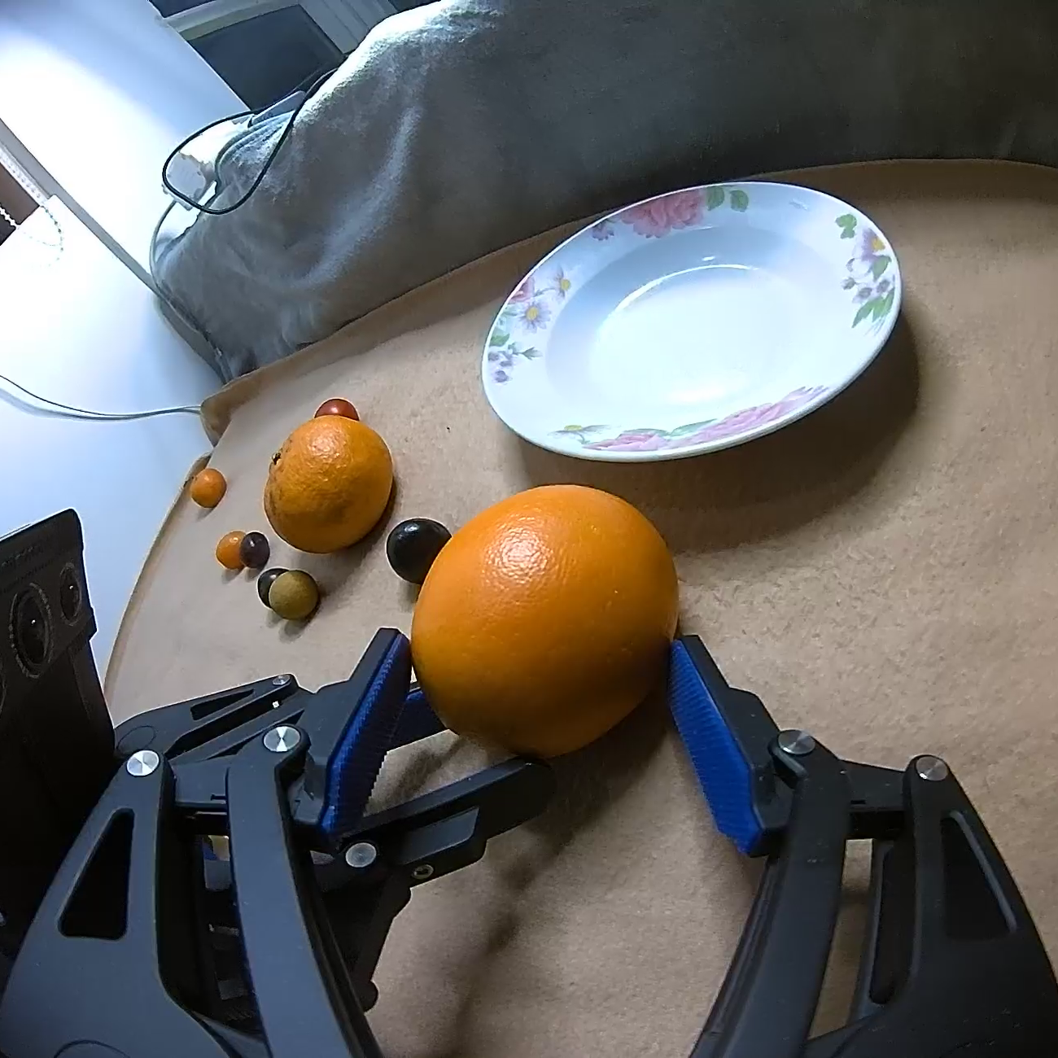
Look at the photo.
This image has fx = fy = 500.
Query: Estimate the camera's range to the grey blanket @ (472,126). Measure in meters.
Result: Approximately 0.217 m.
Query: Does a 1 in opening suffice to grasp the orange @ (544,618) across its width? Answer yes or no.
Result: No
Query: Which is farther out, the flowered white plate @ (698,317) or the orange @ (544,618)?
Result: The flowered white plate.
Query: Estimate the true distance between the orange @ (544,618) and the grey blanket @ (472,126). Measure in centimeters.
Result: The distance is about 26.6 cm.
